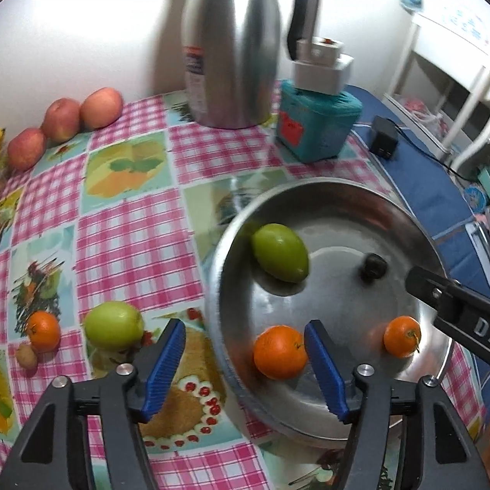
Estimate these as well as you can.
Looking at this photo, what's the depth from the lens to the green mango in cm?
17.7 centimetres
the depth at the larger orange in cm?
14.4 centimetres
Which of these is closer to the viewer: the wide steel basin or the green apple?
the green apple
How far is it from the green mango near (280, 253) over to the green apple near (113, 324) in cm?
13.4 centimetres
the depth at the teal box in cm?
20.4 centimetres
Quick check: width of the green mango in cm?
3.9 centimetres
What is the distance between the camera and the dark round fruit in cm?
19.1 centimetres
